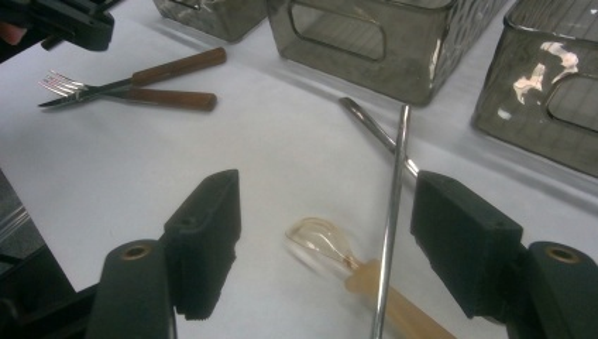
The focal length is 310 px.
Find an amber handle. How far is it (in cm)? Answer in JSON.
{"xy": [210, 58], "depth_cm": 30.2}
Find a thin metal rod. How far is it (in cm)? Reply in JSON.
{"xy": [404, 122], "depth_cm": 22.2}
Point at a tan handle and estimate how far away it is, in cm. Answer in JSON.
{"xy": [409, 325], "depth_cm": 14.7}
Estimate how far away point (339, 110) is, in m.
0.242
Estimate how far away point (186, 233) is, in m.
0.066
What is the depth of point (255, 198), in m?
0.211
